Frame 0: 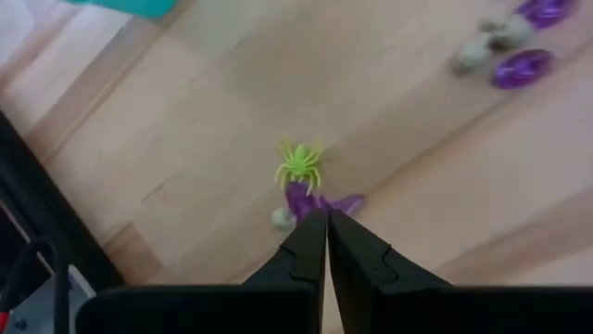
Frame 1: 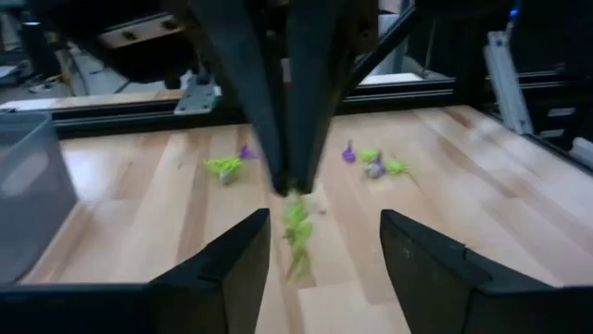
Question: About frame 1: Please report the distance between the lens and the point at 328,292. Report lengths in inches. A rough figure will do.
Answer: 8

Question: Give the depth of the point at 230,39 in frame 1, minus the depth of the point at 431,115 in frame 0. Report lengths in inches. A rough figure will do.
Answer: -2

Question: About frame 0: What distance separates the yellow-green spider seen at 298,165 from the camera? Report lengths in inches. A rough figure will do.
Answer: 7

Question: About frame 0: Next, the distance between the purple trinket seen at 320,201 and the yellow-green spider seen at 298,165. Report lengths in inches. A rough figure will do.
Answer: 1

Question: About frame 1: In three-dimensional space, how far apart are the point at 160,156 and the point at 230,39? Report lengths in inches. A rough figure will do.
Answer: 11

